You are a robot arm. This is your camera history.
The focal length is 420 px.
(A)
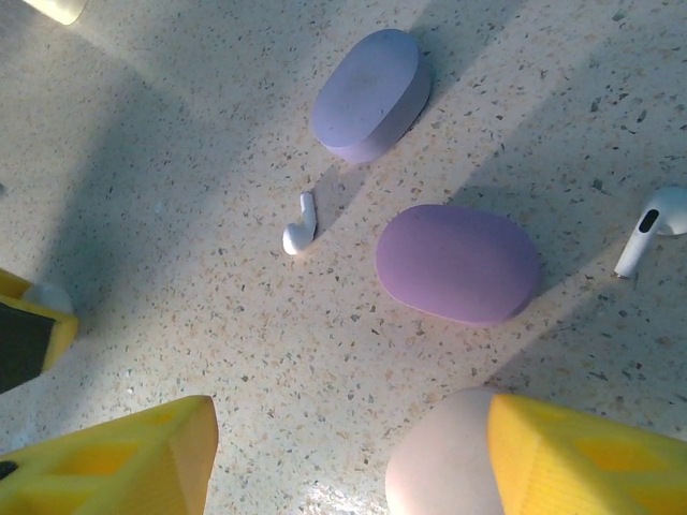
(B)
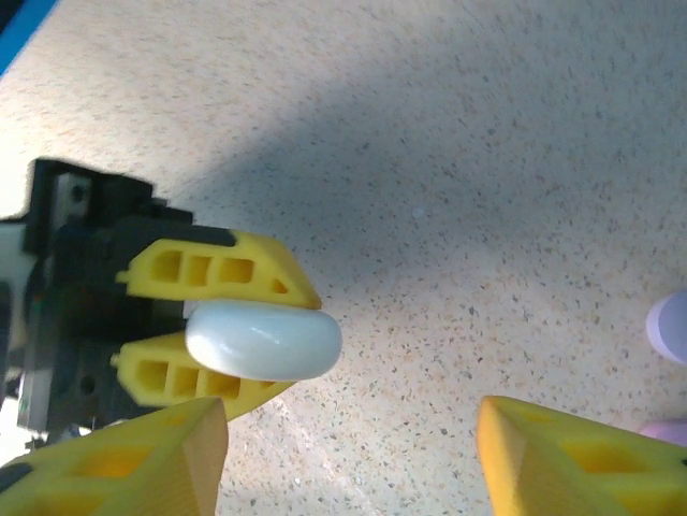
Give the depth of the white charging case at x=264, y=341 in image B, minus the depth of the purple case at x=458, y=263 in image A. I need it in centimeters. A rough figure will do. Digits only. -2
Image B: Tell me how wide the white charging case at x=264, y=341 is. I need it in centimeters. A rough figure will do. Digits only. 2
